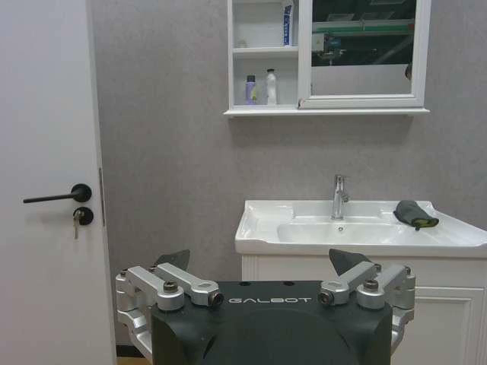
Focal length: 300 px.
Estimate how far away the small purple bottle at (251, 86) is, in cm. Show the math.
Real span ≈ 11.6 cm
Endpoints: (251, 74), (251, 104)
Span in the image = 104 - 74 = 30 px
Distance = focal length · real span / span in the image = 300 · 11.6 / 30 = 116.0 cm
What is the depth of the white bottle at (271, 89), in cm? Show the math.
Real span ≈ 14.0 cm
Endpoints: (270, 68), (272, 105)
Span in the image = √((272 - 270)² + (105 - 68)²) = 37 px
Distance = focal length · real span / span in the image = 300 · 14.0 / 37 = 113.5 cm
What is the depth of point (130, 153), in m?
1.301
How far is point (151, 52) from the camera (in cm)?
124.0
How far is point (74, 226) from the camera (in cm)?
76.6
